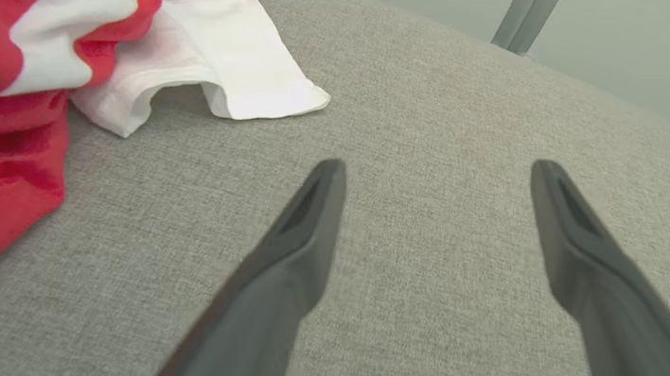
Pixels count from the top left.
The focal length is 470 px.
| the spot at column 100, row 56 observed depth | 21.5 cm. |
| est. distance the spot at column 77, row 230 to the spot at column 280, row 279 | 14.6 cm. |
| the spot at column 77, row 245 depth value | 19.2 cm. |
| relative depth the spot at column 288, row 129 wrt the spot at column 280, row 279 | 17.3 cm. |
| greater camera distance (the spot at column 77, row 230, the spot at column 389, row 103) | The spot at column 389, row 103. |
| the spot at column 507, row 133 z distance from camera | 30.1 cm. |
